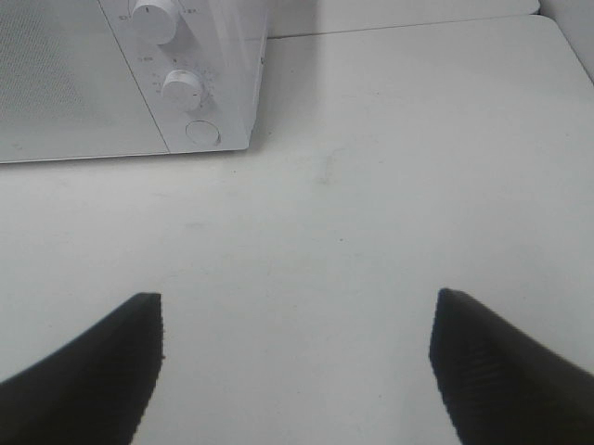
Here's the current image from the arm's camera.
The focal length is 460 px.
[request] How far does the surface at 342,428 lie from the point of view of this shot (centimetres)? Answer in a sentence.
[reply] In this image, the depth of the surface at 342,428 is roughly 35.3 cm.
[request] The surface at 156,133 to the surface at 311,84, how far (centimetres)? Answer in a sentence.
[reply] distance from the surface at 156,133 to the surface at 311,84 is roughly 21.7 cm
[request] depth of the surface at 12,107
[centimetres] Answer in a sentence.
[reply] Relative to the camera, the surface at 12,107 sits at a depth of 48.8 cm.
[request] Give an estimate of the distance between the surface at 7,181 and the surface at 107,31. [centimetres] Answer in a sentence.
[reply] From the surface at 7,181 to the surface at 107,31 it is 26.1 cm.
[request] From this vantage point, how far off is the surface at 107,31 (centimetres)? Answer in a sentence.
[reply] The surface at 107,31 sits 41.5 cm from the camera.
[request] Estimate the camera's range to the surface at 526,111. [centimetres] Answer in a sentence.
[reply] The surface at 526,111 is at a depth of 54.2 cm.
